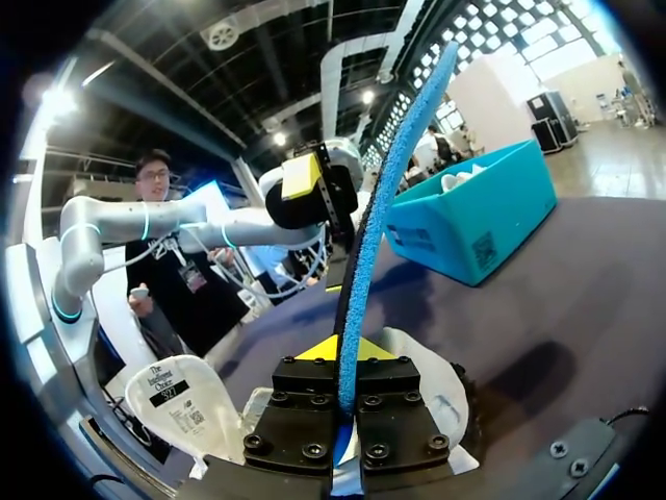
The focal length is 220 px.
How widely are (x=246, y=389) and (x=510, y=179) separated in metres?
0.601

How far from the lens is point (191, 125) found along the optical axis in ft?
12.002

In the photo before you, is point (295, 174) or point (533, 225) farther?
point (533, 225)

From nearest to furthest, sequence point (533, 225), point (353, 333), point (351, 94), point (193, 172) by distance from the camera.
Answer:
point (353, 333)
point (533, 225)
point (193, 172)
point (351, 94)

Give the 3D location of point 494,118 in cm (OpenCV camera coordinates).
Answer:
(356.9, -335.1, 363.2)

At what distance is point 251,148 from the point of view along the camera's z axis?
5.976 metres

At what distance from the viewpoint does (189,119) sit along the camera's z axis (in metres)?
3.489

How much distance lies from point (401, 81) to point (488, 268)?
8.199 metres

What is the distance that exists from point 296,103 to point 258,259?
4928mm

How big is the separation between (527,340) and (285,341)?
0.479 meters

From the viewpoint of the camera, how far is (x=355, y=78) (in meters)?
4.989

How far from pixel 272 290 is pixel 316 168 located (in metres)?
3.557

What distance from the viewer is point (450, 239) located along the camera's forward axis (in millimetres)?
281

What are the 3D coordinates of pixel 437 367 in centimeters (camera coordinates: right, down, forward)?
(4.6, 5.7, 9.6)

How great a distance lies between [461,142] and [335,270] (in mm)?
6975

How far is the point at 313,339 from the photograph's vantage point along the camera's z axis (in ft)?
1.362

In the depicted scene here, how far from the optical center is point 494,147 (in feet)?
13.819

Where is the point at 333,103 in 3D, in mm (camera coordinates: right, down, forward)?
(-439, -4654, 5515)

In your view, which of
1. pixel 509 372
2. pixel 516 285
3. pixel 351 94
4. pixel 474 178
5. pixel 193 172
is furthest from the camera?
pixel 351 94

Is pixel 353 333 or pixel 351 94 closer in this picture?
pixel 353 333

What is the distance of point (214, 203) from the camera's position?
63.77 inches

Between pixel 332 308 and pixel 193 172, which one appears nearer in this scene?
pixel 332 308

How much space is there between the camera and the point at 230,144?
5348 millimetres
